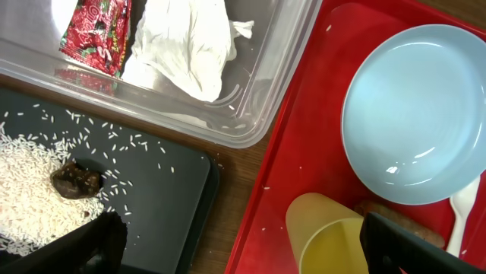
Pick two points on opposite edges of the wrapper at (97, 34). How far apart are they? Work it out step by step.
Real size: about 5.6 cm
Endpoints: (67, 29), (127, 39)
Size in the image = sqrt((127 - 67)^2 + (39 - 29)^2) = 61 px
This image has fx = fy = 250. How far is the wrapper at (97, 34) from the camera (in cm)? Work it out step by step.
Depth = focal length * real size / size in the image = 250 * 5.6 / 61 = 23.0 cm
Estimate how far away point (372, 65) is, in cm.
25.6
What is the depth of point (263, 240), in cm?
27.7
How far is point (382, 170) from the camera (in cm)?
27.3
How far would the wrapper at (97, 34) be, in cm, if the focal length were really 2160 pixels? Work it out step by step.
Depth = focal length * real size / size in the image = 2160 * 5.6 / 61 = 198.3 cm
